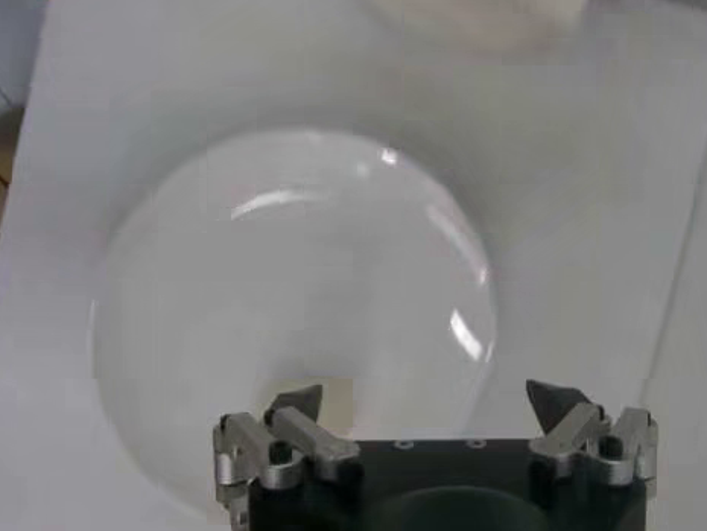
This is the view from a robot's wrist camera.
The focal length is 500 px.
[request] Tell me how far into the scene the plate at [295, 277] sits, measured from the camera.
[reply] 404 mm
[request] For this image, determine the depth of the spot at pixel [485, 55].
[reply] 428 mm
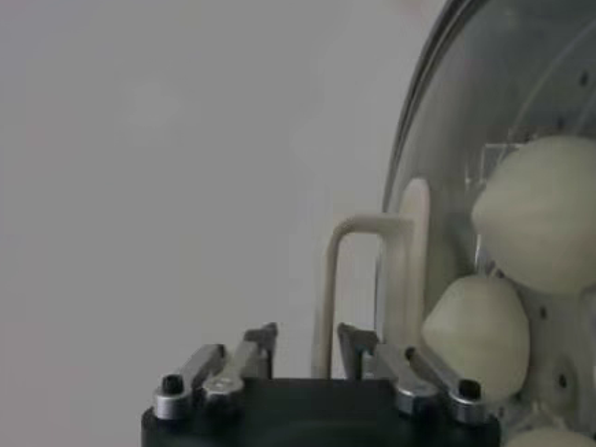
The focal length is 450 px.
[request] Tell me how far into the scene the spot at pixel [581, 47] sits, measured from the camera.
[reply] 234 mm
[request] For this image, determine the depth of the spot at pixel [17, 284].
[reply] 462 mm
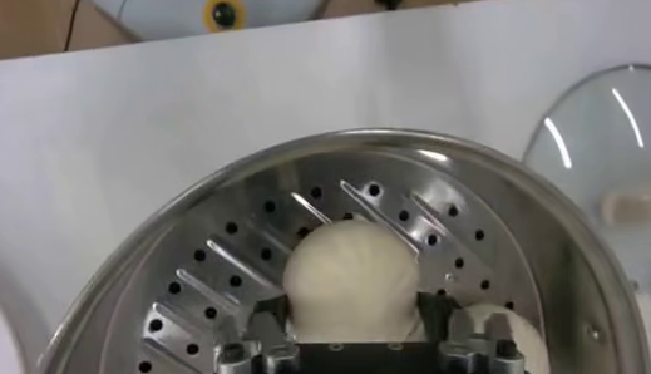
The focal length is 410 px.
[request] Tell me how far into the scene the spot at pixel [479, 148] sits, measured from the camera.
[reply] 181 mm
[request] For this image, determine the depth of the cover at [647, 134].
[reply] 460 mm
